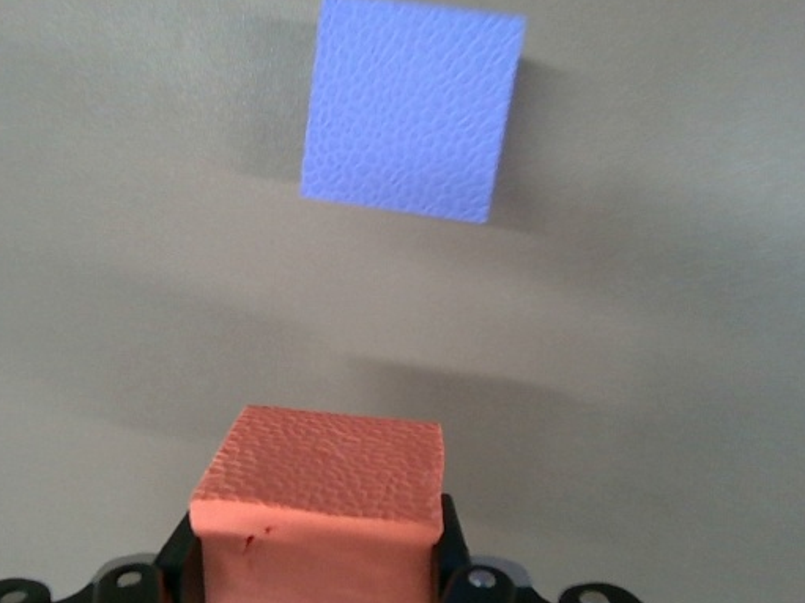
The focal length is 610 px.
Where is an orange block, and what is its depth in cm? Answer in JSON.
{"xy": [319, 518], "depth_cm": 12.9}
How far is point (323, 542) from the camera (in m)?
0.131
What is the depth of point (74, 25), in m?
0.244
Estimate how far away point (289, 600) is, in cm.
13.6
